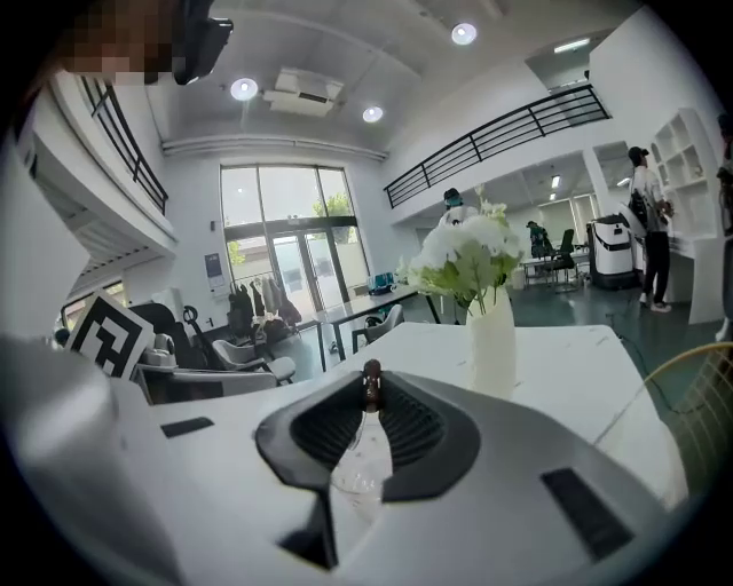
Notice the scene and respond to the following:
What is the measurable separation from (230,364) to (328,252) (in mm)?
3950

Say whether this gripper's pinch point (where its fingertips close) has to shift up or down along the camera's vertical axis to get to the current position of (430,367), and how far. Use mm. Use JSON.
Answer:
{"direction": "down", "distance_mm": 137}

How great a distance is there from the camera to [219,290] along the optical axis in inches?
110.11

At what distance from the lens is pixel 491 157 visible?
264.3 centimetres

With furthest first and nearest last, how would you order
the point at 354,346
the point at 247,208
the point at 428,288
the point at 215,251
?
the point at 247,208, the point at 215,251, the point at 354,346, the point at 428,288

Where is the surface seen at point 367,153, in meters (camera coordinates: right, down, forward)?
(-0.150, -4.294, 4.663)

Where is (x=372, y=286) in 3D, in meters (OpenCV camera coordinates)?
(0.024, -0.059, 4.020)

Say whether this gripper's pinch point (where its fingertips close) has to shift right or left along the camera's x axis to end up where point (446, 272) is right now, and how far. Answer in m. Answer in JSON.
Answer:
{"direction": "right", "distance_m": 0.085}

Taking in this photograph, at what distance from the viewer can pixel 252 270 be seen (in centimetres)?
340.0

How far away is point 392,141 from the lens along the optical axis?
4.54m

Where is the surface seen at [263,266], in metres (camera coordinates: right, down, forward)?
(-2.456, -0.528, 3.554)

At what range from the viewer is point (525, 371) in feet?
0.85

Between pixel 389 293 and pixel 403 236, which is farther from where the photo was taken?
pixel 403 236

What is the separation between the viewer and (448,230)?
15.5 cm

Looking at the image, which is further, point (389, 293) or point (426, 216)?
point (426, 216)

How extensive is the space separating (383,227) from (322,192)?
6.924 ft

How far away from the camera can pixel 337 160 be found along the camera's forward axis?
446.2 centimetres

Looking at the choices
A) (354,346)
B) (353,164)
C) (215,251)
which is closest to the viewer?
(354,346)

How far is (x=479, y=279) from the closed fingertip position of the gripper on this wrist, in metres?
0.15

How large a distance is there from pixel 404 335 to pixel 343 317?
0.78 meters

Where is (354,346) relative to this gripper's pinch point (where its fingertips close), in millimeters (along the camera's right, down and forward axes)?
(-113, 343, 1055)

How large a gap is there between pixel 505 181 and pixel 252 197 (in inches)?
231.79

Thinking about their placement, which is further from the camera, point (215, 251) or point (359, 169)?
point (359, 169)

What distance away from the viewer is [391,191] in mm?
5263

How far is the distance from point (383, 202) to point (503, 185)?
3.55 metres

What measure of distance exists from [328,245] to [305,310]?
1.84 metres

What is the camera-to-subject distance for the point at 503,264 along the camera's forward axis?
167 millimetres
